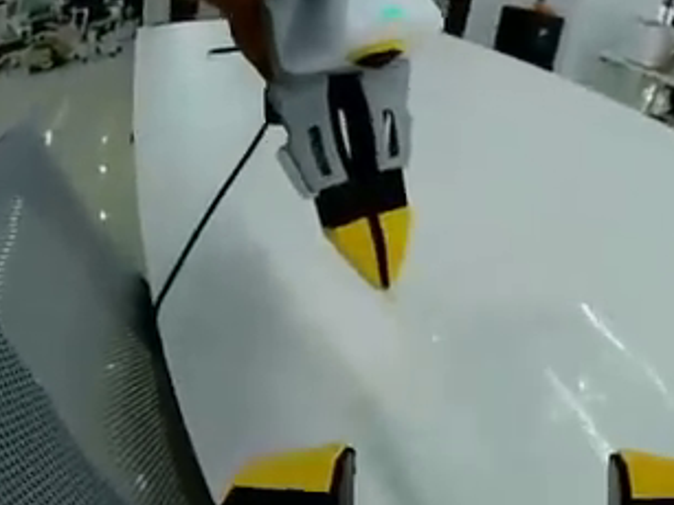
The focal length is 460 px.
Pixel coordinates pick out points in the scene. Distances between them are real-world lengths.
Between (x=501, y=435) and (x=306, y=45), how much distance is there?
246 mm

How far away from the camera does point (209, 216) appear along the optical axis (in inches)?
17.83

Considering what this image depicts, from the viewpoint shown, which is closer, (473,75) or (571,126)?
(571,126)

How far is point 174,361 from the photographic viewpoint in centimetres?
30.5

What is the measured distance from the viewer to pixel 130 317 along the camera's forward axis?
1.123 feet

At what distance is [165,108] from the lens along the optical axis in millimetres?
704

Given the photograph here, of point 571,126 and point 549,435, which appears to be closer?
point 549,435

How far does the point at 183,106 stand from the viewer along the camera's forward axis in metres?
0.717

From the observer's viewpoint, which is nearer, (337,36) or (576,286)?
(337,36)

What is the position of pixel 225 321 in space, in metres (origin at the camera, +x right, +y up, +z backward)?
(-0.086, -0.051, -0.340)

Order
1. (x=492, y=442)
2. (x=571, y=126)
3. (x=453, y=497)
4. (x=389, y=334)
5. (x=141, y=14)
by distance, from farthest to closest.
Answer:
(x=141, y=14) → (x=571, y=126) → (x=389, y=334) → (x=492, y=442) → (x=453, y=497)

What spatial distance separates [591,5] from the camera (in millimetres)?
2030

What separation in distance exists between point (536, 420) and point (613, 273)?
0.223 metres

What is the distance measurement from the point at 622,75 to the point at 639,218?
228.3 cm

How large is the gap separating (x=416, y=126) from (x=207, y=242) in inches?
16.57

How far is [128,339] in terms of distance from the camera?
32.5cm

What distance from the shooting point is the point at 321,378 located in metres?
0.301

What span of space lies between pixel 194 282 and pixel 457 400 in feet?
0.741

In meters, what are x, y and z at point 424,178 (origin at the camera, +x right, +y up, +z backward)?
(0.105, 0.089, -0.550)

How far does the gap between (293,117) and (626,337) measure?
0.315 metres

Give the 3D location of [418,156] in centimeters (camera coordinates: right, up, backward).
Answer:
(10.6, 12.8, -60.6)

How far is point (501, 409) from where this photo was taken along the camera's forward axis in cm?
27.8

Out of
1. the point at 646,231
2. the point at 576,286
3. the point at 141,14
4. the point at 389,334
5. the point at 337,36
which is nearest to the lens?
the point at 337,36
